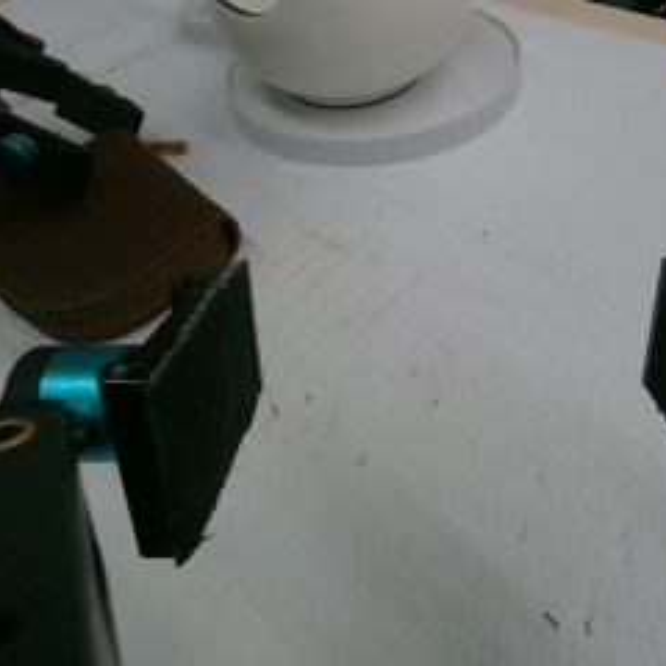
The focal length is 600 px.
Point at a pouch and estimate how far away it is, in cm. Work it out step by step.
Location: (84, 259)
Edges: (7, 303), (176, 173)
Apparent size = sqrt((176 - 7)**2 + (303 - 173)**2) = 213 px
True size ~ 8.4 cm
Depth = focal length * true size / apparent size = 600 * 8.4 / 213 = 23.7 cm
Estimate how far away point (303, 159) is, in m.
0.304
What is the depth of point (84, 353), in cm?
8.7
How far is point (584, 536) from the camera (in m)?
0.174
